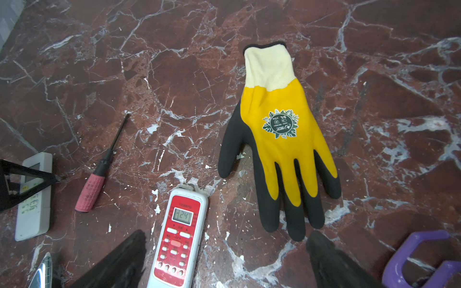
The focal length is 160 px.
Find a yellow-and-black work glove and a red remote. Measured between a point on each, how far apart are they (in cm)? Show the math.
Yellow-and-black work glove: pixel (281, 140), depth ≈ 20.0 cm
Red remote: pixel (178, 239), depth ≈ 20.6 cm
Offset in the image plane ≈ 17.5 cm
Depth offset = 20.6 - 20.0 = 0.6 cm
Total distance = sqrt(offset in the image plane^2 + depth offset^2) = sqrt(17.5^2 + 0.6^2) = 17.5 cm
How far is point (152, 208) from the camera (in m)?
0.24
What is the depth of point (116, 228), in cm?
24.7
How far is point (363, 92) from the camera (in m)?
0.22
